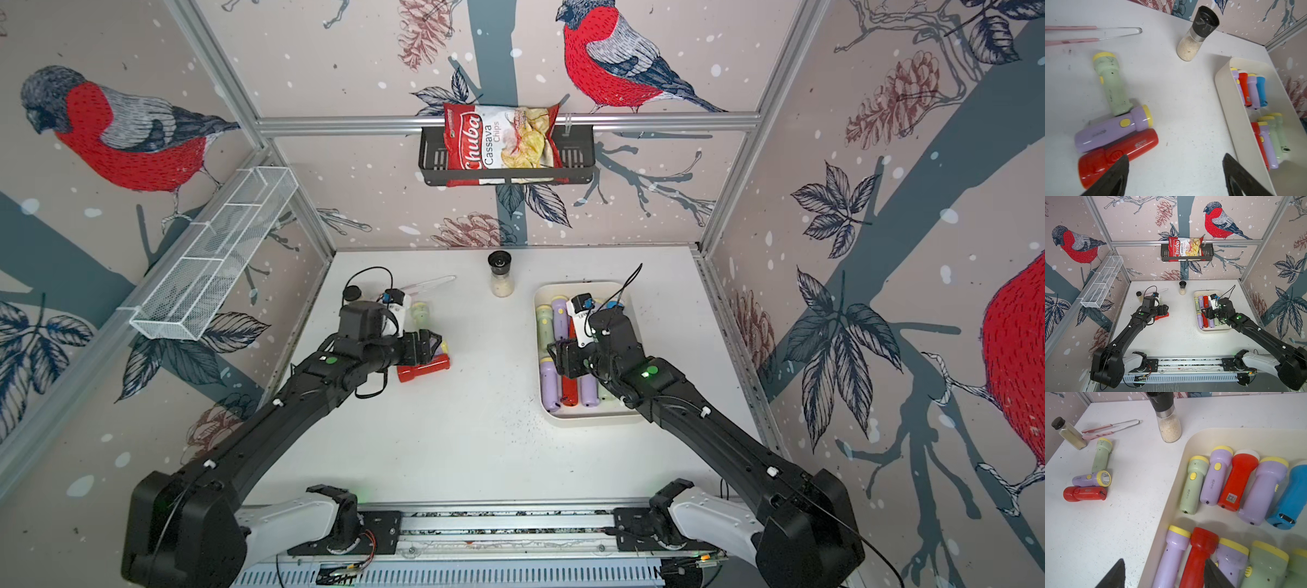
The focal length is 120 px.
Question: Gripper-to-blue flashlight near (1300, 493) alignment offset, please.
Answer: 22.0 centimeters right and 0.2 centimeters up

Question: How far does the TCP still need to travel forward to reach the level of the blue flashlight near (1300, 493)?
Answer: 11.8 centimeters

